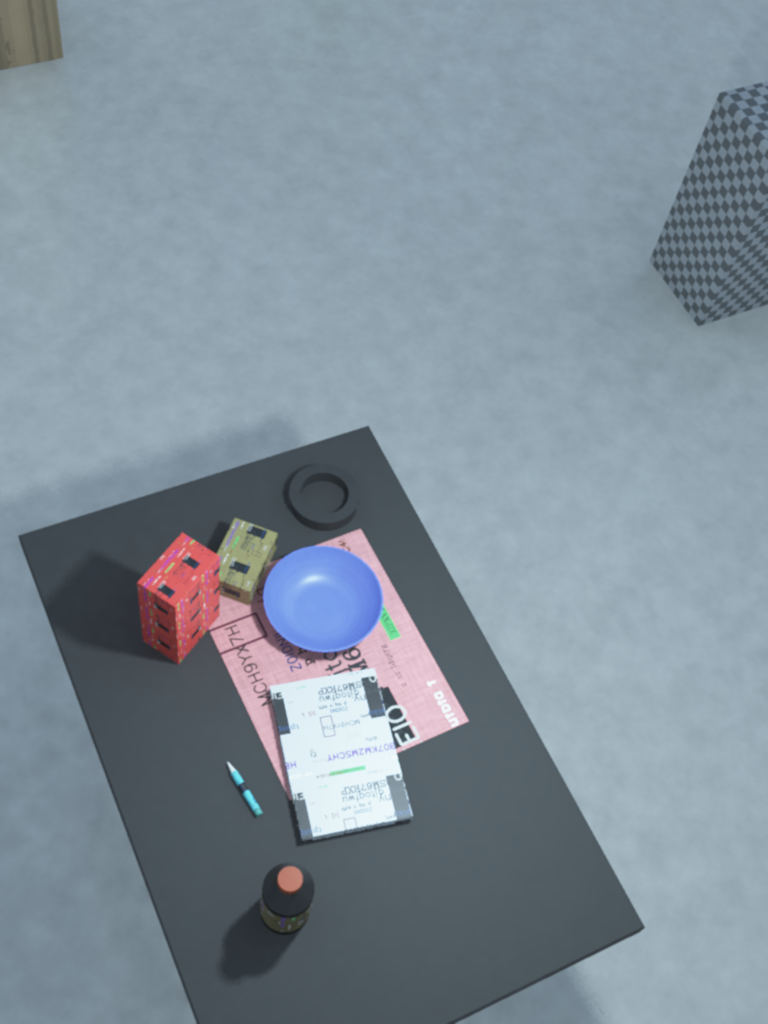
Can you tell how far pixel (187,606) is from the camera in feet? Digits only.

5.5

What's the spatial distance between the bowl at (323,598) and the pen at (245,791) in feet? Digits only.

1.0

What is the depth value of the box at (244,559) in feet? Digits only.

6.0

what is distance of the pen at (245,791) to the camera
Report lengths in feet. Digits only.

5.5

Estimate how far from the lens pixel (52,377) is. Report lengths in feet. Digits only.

9.2

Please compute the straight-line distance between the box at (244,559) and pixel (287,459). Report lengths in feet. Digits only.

0.7

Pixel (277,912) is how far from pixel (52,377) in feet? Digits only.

5.4

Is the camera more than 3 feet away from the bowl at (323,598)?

Yes

